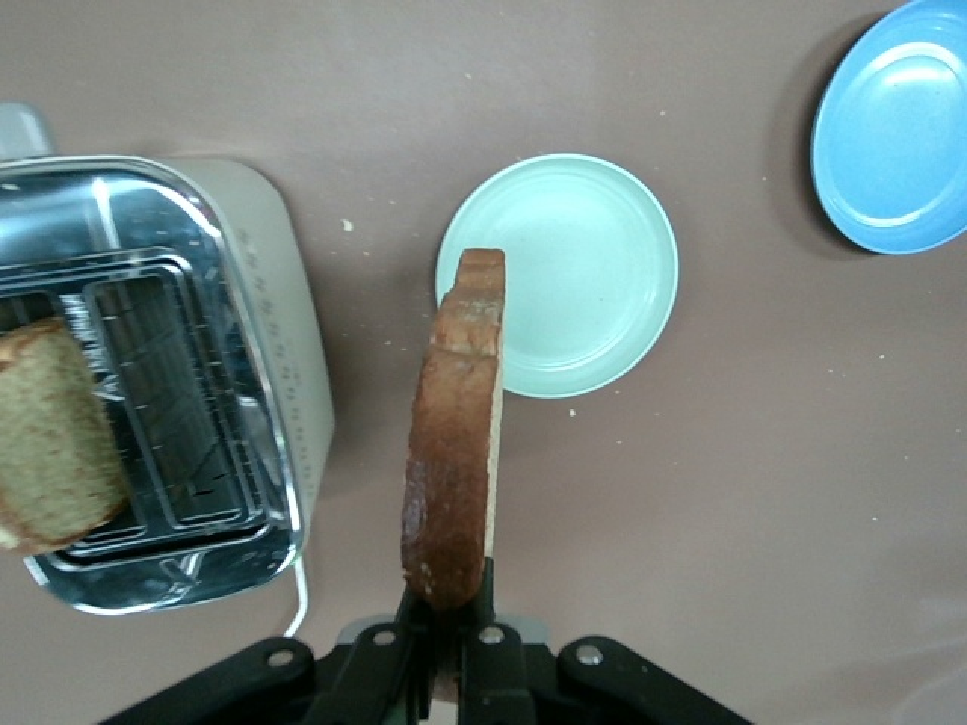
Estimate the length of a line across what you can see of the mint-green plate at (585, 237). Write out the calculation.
Physical span ≈ 19.9 cm
Edge pixels: (491, 177), (635, 363)
Span in the image = √((635 − 491)² + (363 − 177)²) = 235 px
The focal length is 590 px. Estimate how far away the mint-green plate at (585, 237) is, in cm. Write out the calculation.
Distance from the camera = focal length × physical span / span in the image = 590 × 19.9 / 235 = 50.0 cm
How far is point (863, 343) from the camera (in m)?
0.56
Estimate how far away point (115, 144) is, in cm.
41.6
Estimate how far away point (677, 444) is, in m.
0.57
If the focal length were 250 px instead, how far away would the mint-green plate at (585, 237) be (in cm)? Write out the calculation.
Distance from the camera = focal length × physical span / span in the image = 250 × 19.9 / 235 = 21.2 cm
